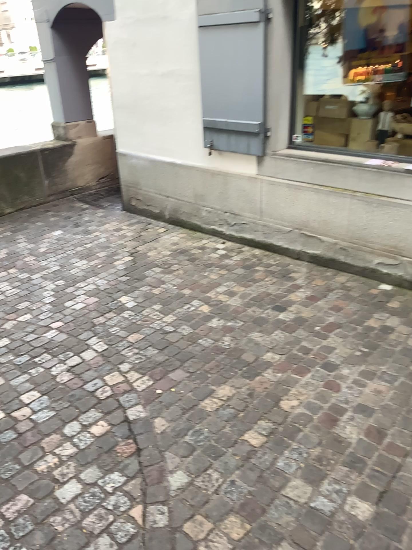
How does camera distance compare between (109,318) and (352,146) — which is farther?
(352,146)

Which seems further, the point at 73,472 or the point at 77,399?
the point at 77,399

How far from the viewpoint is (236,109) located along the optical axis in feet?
12.3

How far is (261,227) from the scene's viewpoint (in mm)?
4027

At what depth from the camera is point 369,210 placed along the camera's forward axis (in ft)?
10.8

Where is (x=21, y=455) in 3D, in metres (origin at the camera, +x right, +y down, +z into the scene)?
(-0.82, 0.83, 2.04)

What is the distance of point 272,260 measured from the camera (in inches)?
155

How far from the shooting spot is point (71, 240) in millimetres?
4672

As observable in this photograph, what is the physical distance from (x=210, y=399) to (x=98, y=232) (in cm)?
300

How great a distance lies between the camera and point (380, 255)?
3350 mm

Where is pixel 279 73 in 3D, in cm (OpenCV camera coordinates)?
(58, -155, 361)

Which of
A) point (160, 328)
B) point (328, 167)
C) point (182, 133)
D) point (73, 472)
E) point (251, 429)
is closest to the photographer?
point (73, 472)

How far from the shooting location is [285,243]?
3918 millimetres

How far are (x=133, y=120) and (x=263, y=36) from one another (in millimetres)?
1863

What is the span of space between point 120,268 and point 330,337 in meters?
1.97

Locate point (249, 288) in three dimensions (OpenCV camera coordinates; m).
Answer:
(0.33, 0.14, 3.47)

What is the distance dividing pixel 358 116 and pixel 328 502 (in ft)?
9.99

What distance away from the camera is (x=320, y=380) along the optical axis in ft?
7.89

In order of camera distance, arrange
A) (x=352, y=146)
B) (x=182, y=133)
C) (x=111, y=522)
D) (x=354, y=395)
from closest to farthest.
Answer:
1. (x=111, y=522)
2. (x=354, y=395)
3. (x=352, y=146)
4. (x=182, y=133)

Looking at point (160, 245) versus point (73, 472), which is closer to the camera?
point (73, 472)

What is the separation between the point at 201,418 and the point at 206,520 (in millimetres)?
554

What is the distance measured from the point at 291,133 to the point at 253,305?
1664 millimetres

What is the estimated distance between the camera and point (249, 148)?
381 cm
